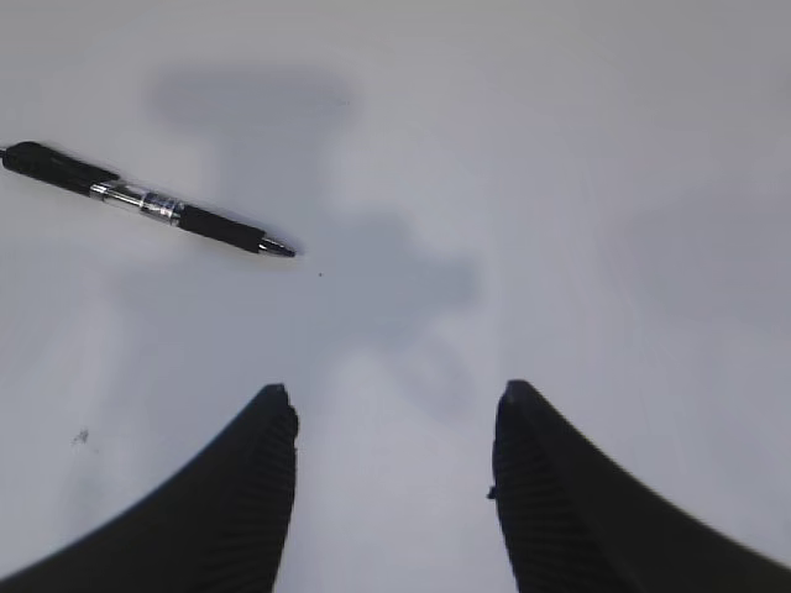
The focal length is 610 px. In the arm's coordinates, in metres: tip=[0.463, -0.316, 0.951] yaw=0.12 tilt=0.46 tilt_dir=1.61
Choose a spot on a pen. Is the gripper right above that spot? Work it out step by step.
Pen: at (31, 159)
Where the gripper would land: (371, 338)
Gap right in the image: about -0.155 m
Gap up in the image: about 0.084 m
Image right, in the arm's axes = (cos(yaw), sin(yaw)) = (cos(0.12), sin(0.12)) = (0.993, 0.120)
Image up, in the arm's axes = (-sin(yaw), cos(yaw)) = (-0.120, 0.993)
Move = gap right * image right + gap up * image up = -0.155 * (0.993, 0.120) + 0.084 * (-0.120, 0.993) = (-0.164, 0.065) m
New position = tip + move = (0.463, -0.316) + (-0.164, 0.065) = (0.299, -0.251) m
Distance to move = sqrt((-0.164)^2 + 0.065^2) = 0.176 m
Lined up (within 0.02 m)? 0.176 >= 0.02, so no
